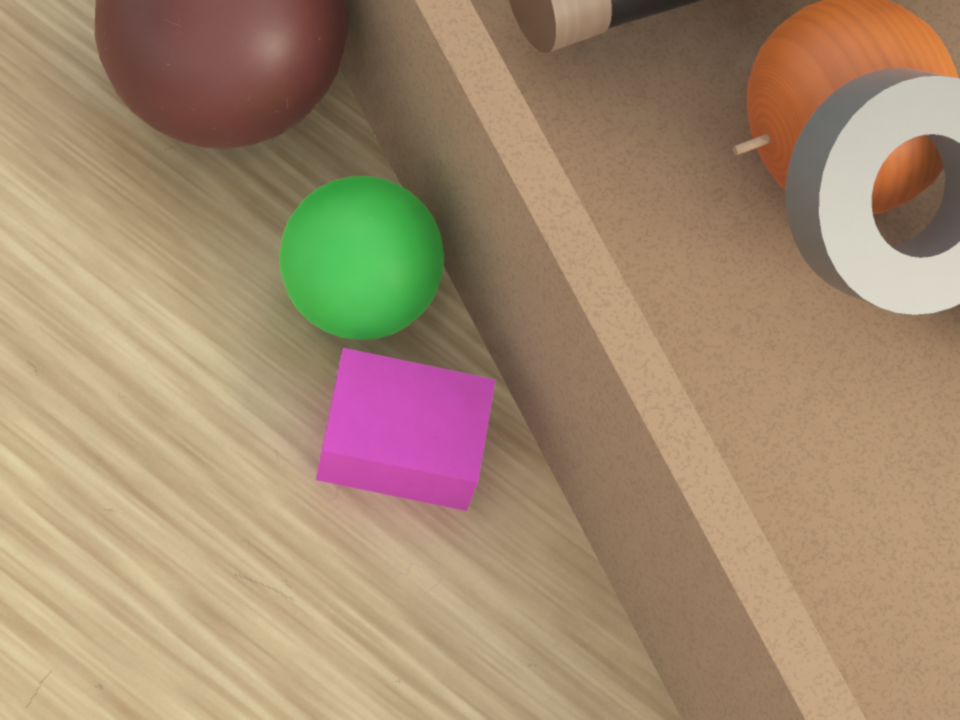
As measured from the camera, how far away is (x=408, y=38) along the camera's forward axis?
2.249 feet

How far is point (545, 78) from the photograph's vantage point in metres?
0.752

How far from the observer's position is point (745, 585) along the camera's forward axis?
0.617 metres

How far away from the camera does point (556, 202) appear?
65.2cm

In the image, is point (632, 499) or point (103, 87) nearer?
point (632, 499)

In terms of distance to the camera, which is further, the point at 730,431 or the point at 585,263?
the point at 730,431

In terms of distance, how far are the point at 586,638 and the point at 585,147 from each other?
0.143 metres

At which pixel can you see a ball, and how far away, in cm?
[361, 257], 67.7 cm

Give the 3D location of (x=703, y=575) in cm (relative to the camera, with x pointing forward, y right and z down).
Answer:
(63.1, 5.3, 5.1)

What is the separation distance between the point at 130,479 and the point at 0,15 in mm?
142

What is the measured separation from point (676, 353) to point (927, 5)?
0.464 feet

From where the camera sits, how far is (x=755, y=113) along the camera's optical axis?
72.2 centimetres

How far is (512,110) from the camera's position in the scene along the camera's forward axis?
0.661 metres

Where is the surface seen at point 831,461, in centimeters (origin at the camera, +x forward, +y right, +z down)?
(71.5, 9.4, 2.7)

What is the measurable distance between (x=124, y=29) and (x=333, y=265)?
81 millimetres

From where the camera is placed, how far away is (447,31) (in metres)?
0.668

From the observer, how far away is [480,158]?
2.194ft

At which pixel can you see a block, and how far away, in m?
(406, 430), 0.682 m

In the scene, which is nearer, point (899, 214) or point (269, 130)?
point (269, 130)
